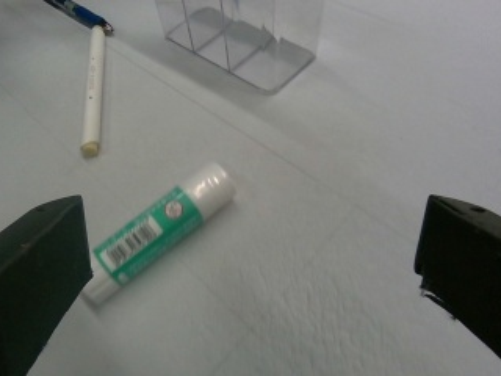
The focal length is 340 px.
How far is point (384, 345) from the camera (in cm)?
16.2
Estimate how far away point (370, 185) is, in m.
0.207
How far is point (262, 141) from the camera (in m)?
0.233
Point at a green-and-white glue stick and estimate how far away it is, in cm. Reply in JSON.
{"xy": [158, 229], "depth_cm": 18.0}
